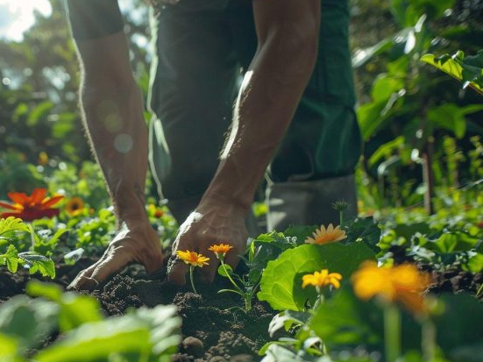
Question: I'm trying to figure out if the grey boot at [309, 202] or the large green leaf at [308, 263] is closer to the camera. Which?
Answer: The large green leaf is nearer the lens.

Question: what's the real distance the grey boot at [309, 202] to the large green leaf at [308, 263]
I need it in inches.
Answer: Roughly 24.0 in in a straight line.

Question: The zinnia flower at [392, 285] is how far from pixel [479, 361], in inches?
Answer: That's roughly 3.7 in.

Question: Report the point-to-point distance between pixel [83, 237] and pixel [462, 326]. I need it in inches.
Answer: Somewhere around 30.4 in.

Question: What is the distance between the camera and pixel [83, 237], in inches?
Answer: Its depth is about 51.4 in.

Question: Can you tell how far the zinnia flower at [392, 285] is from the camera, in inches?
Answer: It's 22.8 in away.

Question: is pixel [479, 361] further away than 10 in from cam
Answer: Yes

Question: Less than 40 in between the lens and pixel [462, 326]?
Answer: Yes

